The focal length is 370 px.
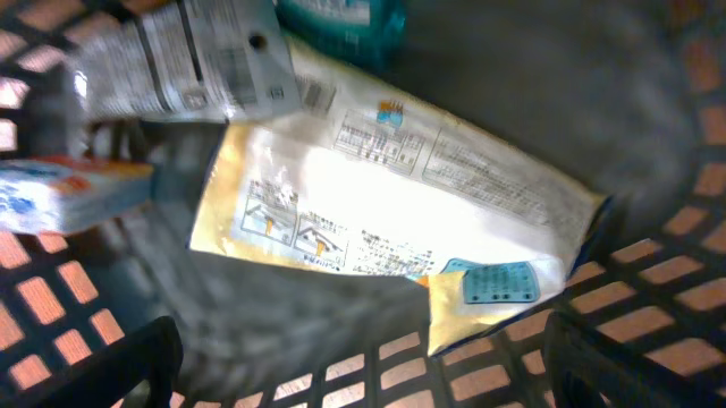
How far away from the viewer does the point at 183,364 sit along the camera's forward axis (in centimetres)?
25.2

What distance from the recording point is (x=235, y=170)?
197mm

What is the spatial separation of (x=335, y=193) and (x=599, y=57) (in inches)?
6.39

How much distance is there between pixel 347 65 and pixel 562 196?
5.11 inches

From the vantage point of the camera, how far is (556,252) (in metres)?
0.165

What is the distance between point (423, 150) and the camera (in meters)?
0.178

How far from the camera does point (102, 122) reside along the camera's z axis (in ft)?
0.727

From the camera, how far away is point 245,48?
189mm

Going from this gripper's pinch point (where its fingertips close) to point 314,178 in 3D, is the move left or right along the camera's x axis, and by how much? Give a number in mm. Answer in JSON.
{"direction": "left", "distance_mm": 24}

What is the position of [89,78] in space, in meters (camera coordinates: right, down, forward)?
(-0.136, -0.062, 0.179)

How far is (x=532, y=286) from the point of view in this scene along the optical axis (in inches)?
6.51

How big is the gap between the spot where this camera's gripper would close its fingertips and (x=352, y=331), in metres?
0.152

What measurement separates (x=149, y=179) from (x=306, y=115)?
4.42 inches

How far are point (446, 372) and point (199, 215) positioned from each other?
155 millimetres

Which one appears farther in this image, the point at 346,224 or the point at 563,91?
the point at 563,91

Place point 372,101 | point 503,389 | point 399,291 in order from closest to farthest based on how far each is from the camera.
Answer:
point 503,389 → point 372,101 → point 399,291

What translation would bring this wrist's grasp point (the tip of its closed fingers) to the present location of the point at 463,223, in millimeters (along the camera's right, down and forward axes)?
(47, -25, 75)

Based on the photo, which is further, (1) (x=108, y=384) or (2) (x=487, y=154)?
(2) (x=487, y=154)

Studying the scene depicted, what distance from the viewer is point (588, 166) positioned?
0.212 m

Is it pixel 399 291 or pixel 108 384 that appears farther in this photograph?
pixel 399 291

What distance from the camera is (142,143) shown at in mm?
226

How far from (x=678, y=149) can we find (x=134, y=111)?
291 millimetres

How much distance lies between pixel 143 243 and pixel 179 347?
17.2cm

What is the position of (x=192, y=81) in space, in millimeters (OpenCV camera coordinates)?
(-86, -62, 183)

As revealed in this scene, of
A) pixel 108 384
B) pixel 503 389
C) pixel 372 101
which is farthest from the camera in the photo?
pixel 372 101

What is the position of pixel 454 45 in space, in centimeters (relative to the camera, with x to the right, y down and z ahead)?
(5.0, -8.8, 20.4)

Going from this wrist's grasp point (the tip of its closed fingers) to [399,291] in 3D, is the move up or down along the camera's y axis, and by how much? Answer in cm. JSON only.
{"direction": "down", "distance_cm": 2.2}
